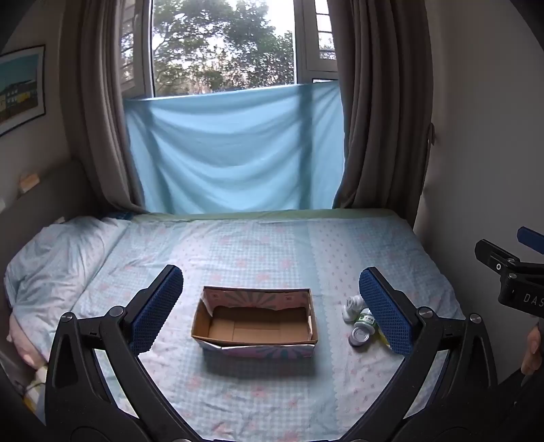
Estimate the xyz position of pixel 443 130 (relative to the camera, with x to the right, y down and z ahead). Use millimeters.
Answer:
(815, -368, 692)

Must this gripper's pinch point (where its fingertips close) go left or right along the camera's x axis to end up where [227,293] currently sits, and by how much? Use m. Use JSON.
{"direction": "left", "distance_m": 0.131}

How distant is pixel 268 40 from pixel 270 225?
970mm

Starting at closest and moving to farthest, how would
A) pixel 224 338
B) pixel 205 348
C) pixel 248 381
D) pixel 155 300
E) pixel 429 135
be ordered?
pixel 155 300 → pixel 248 381 → pixel 205 348 → pixel 224 338 → pixel 429 135

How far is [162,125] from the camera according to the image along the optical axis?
3.403ft

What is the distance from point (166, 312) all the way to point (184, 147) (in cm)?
118.8

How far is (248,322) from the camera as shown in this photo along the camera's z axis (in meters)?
0.56

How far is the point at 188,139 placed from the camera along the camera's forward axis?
3.574 ft

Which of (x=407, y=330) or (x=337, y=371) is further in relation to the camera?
(x=337, y=371)

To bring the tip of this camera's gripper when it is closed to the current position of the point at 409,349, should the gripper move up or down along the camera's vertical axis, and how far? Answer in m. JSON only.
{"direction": "down", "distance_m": 0.022}

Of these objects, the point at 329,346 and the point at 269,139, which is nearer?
the point at 329,346

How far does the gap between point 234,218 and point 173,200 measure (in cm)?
55.5

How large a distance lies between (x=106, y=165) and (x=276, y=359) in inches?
47.37

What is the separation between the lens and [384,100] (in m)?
0.75

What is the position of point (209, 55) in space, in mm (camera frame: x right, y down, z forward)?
(-340, -829, 879)

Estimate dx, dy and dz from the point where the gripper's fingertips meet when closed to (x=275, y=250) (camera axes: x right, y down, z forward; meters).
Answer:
(0.013, 0.135, 0.699)

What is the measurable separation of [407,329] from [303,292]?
0.53m

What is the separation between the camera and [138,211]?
1110 mm

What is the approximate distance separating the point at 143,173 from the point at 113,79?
666 mm

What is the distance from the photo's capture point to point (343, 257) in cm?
76.7

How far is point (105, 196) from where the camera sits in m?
0.95

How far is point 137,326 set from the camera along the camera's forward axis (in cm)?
6.5

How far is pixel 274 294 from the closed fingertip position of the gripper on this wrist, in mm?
479

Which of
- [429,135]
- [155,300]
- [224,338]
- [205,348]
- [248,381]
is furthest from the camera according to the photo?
[429,135]

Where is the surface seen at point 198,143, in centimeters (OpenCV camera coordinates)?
(-41.8, -36.9, 110.2)

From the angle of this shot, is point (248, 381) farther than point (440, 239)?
No

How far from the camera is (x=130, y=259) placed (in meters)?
0.78
